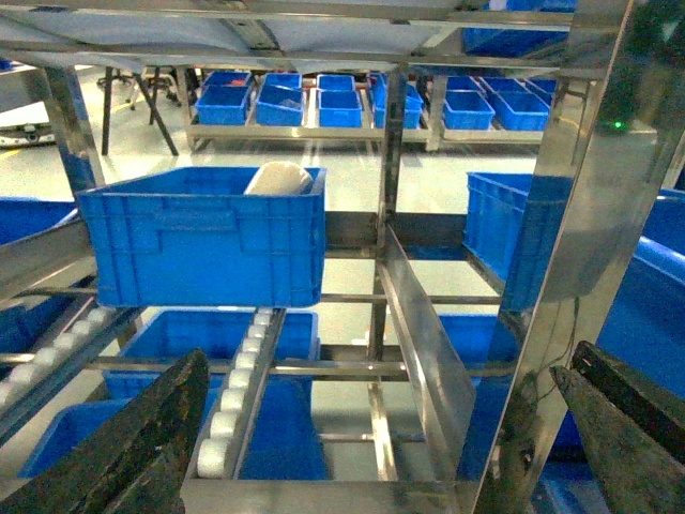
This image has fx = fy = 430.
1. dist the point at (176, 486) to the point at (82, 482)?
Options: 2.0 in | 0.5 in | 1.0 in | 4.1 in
1.0 in
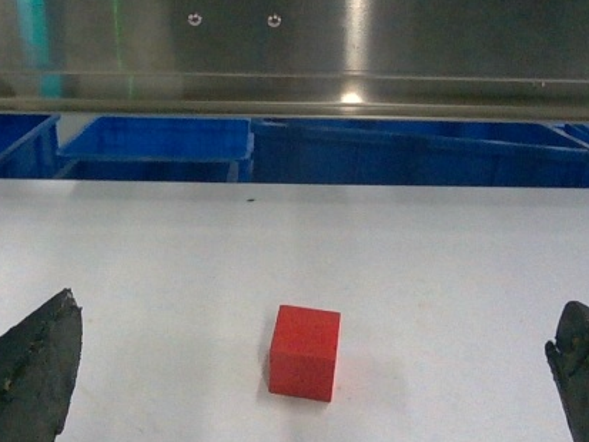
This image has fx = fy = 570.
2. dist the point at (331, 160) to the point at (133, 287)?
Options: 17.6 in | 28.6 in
17.6 in
